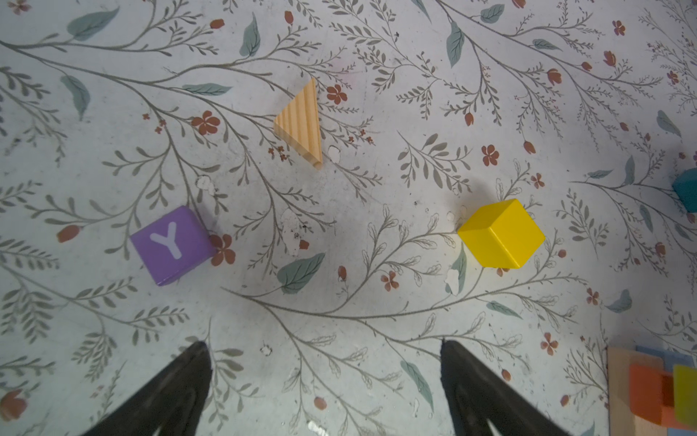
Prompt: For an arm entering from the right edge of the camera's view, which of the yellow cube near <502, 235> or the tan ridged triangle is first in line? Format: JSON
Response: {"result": "the yellow cube"}

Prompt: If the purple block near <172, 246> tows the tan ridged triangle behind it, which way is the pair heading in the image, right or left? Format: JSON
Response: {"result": "left"}

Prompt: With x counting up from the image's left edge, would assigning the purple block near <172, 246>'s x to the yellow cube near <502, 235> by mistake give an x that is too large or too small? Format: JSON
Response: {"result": "too small"}

